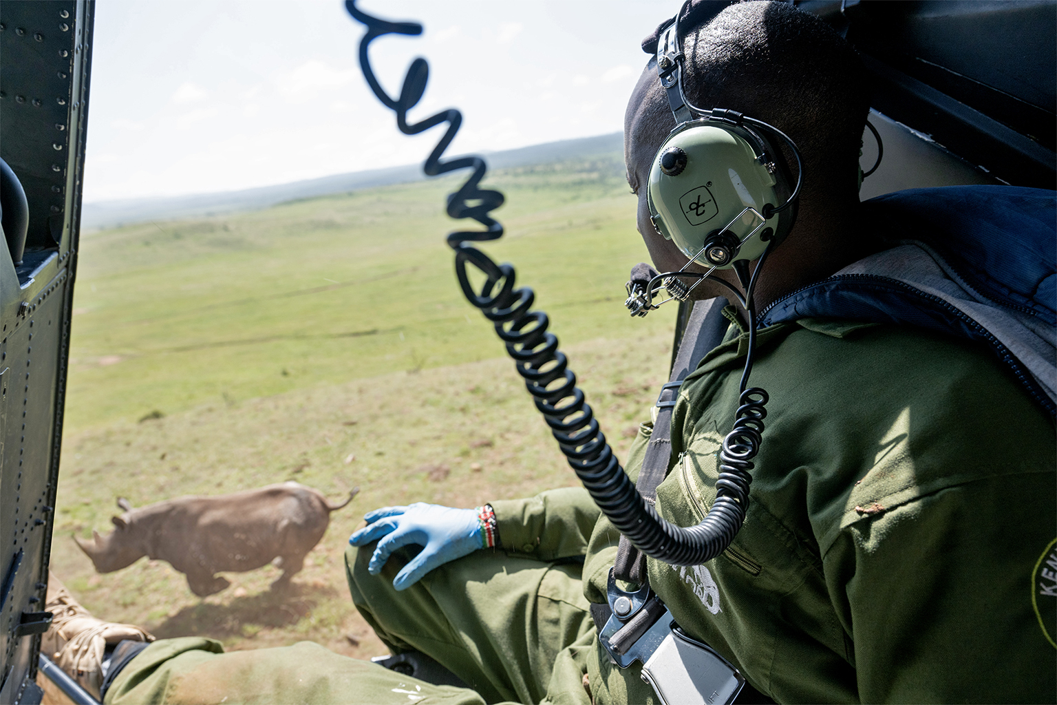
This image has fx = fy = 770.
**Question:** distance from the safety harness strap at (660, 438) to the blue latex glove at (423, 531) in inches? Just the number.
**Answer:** 13.0

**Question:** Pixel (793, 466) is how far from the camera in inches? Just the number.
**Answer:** 22.6

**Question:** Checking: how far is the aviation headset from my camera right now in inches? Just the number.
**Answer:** 24.0

